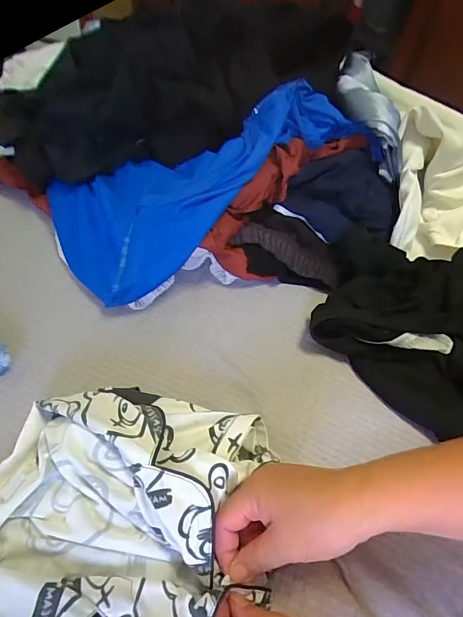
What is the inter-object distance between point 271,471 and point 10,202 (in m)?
0.535

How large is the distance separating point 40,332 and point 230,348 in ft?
0.714

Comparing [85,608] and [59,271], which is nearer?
[85,608]

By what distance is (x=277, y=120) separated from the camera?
53.2 centimetres

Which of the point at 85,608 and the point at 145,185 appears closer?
the point at 85,608

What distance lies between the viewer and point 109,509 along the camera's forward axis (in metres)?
0.294

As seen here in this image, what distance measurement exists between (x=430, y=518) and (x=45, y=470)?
0.276 metres

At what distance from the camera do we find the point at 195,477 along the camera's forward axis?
0.289 m

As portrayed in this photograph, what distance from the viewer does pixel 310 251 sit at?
0.522 meters

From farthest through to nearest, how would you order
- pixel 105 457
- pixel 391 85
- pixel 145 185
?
pixel 391 85 → pixel 145 185 → pixel 105 457

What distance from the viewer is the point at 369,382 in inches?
17.23

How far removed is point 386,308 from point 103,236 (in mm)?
339

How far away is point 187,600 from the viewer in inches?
10.25

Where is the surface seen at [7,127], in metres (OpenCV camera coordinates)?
(-0.292, -0.235, 0.511)

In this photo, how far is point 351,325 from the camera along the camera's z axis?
432 mm

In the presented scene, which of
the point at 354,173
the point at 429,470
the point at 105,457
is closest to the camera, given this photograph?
the point at 429,470

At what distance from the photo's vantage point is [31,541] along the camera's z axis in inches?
10.99

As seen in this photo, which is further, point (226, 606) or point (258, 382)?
point (258, 382)

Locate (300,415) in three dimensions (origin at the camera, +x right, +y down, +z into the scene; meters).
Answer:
(0.071, 0.111, 0.407)

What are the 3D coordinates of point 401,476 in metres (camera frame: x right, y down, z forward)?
(0.108, 0.107, 0.251)

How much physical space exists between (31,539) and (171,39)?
558 millimetres

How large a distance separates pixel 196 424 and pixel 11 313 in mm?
269

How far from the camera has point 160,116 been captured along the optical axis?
0.498 metres
